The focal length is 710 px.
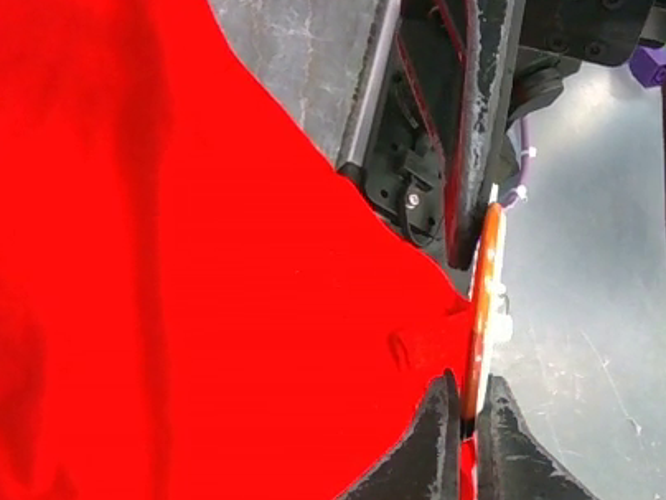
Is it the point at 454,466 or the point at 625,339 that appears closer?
the point at 454,466

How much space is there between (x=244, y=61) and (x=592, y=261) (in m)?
0.324

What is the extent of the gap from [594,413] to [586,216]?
0.178m

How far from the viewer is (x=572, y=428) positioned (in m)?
0.500

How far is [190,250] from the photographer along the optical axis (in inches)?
15.32

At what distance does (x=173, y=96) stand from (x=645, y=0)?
294 millimetres

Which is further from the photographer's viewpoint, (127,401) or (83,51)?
(83,51)

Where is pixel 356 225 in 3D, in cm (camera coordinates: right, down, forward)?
(1.6, -1.5, 44.9)

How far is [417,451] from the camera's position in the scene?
9.8cm

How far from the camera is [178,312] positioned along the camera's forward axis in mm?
373

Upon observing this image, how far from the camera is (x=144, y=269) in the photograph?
1.225 ft

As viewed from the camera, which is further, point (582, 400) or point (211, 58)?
point (582, 400)

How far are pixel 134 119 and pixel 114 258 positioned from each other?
0.078m

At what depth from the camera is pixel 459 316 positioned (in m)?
0.456

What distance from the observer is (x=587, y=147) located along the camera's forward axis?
640 mm

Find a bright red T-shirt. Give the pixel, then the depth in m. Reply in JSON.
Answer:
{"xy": [17, 230], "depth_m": 0.351}

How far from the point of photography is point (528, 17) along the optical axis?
180mm

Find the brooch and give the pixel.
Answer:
(480, 296)

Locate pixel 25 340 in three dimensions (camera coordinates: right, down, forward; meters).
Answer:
(-0.129, 0.040, 0.335)
